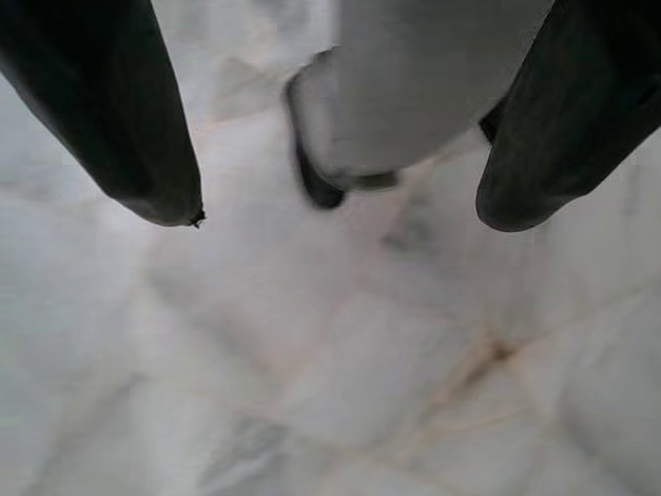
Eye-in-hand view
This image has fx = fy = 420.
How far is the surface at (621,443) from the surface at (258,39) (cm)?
The direct distance between the surface at (621,443) and the surface at (258,39) works out to 96.3 centimeters.
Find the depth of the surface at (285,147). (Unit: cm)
The surface at (285,147) sits 57.8 centimeters from the camera.
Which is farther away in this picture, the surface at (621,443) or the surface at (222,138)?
Of the surface at (621,443) and the surface at (222,138), the camera is farther from the surface at (621,443).
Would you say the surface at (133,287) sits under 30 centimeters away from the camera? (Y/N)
N
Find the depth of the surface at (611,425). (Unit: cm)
Relative to the camera, the surface at (611,425) sits at a depth of 78.8 centimeters.
